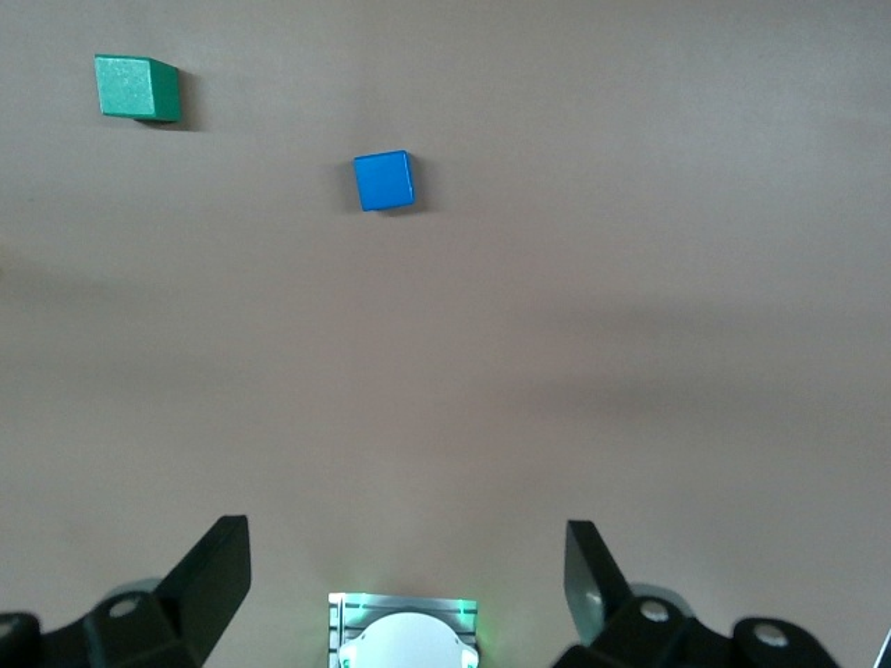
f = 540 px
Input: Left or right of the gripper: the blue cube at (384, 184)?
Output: left
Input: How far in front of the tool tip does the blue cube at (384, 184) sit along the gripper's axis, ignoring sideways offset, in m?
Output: approximately 0.356 meters
